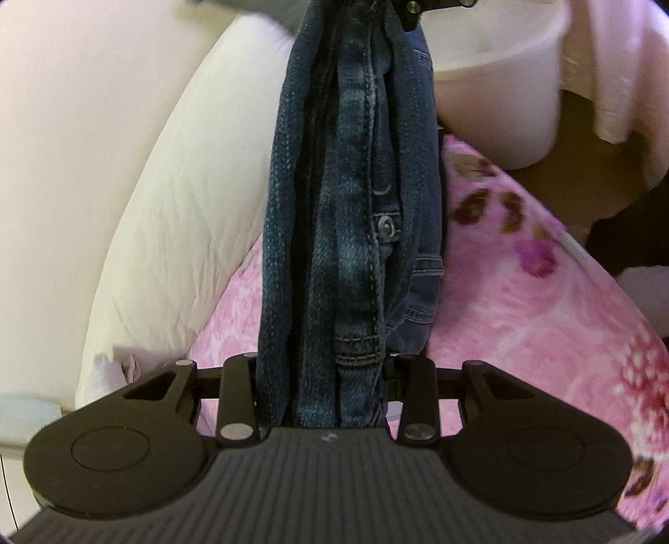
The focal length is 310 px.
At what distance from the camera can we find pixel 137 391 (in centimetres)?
7.6

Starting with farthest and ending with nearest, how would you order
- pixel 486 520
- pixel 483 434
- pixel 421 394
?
pixel 421 394 > pixel 483 434 > pixel 486 520

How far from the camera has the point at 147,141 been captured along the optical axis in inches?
17.08

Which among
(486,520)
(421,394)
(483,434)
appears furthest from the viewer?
(421,394)

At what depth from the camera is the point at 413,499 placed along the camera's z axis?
0.142 feet

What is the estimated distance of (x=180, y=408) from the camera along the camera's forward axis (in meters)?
0.071

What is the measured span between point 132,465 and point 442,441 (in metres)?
0.066

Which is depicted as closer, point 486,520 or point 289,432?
point 486,520

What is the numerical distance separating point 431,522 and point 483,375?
59 mm

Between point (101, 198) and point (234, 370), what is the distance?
1.815 feet

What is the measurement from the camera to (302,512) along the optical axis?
4.1cm

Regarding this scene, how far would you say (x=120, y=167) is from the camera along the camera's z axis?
0.434 metres

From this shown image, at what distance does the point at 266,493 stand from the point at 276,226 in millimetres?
69

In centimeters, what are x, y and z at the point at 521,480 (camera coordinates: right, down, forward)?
(3.6, 3.9, 4.2)

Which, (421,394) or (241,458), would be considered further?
(421,394)

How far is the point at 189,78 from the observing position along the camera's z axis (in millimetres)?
402

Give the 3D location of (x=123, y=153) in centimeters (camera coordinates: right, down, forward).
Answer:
(-35.9, -21.0, 42.2)

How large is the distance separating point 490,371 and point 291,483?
2.78 inches

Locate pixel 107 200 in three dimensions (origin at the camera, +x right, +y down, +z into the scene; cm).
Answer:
(-41.2, -13.8, 45.5)

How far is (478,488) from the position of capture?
0.140 ft

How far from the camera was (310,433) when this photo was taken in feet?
0.208

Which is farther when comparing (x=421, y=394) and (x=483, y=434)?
(x=421, y=394)

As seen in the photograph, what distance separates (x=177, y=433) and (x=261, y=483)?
2.4 centimetres
